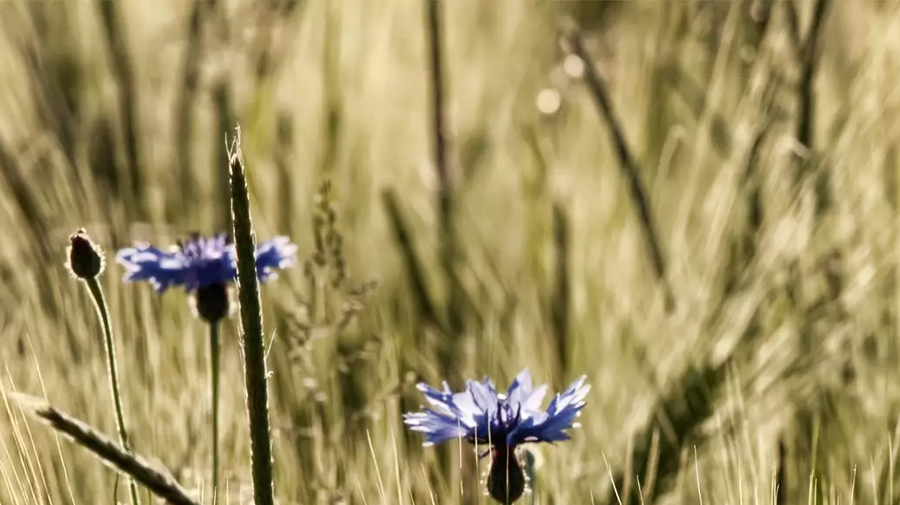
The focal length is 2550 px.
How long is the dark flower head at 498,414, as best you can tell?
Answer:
3.8 cm
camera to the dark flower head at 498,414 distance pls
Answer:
53.7 cm
